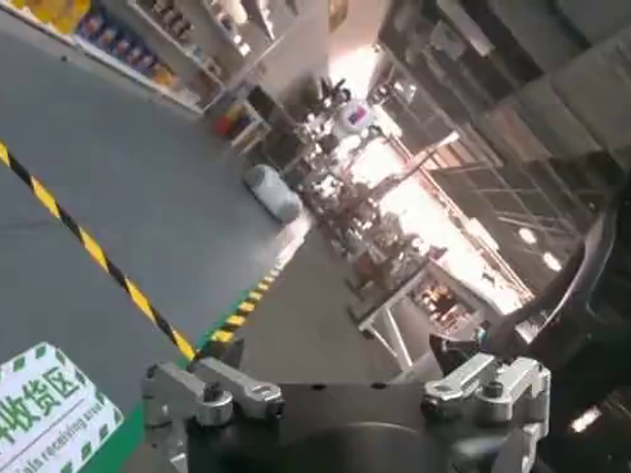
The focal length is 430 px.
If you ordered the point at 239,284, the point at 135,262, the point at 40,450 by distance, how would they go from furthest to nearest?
the point at 239,284 → the point at 135,262 → the point at 40,450

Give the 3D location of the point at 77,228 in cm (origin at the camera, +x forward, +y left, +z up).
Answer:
(118.1, 65.9, 2.3)

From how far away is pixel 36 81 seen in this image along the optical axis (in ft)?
5.65

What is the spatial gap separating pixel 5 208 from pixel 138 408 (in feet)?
1.85

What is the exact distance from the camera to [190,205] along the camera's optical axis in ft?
7.27

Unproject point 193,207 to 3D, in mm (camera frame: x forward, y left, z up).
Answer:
(2220, 634, 149)

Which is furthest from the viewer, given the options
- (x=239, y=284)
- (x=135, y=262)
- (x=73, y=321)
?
(x=239, y=284)

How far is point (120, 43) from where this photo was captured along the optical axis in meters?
2.66

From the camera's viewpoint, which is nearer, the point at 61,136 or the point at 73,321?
the point at 73,321

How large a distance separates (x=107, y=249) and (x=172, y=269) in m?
0.28

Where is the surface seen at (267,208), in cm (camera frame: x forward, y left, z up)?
(397.4, 44.2, 25.4)

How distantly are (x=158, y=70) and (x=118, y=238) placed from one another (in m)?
2.30

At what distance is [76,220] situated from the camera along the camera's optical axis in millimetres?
1206

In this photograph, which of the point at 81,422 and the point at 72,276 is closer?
the point at 81,422

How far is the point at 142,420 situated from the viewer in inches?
33.21

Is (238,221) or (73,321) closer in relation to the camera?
(73,321)

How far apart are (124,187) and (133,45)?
1.63 meters

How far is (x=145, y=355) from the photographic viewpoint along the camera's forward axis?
1016 millimetres

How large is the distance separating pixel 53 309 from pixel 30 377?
0.19 metres

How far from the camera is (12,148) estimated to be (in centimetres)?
120.4

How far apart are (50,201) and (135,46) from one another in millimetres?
2091

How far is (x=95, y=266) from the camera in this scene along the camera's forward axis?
1.12 meters

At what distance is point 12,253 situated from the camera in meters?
0.90
